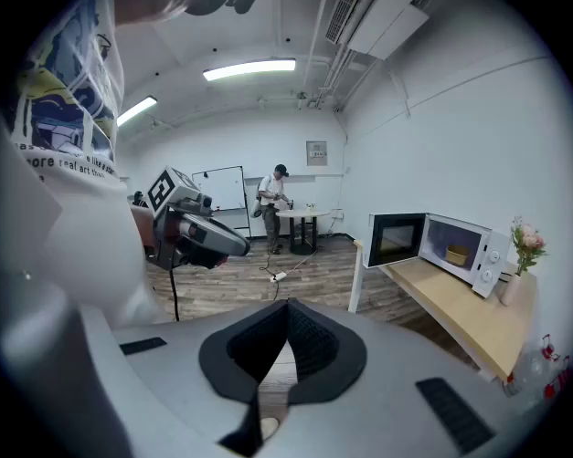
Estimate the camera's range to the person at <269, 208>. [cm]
Measured from the camera, the person at <269, 208> is 230.3 centimeters away.
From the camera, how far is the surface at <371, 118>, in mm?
Along the camera's viewing axis, the surface at <371, 118> is 1631 millimeters out.
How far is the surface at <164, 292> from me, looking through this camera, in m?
Relative to the camera, the surface at <164, 292> sits at a depth of 1.364 meters.
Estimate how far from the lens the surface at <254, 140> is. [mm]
The surface at <254, 140> lies at roughly 2559 millimeters from the camera.
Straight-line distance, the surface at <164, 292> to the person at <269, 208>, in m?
Between the surface at <164, 292> and the person at <269, 208>, the distance is 1.985 meters.
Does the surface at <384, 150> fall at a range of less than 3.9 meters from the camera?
yes
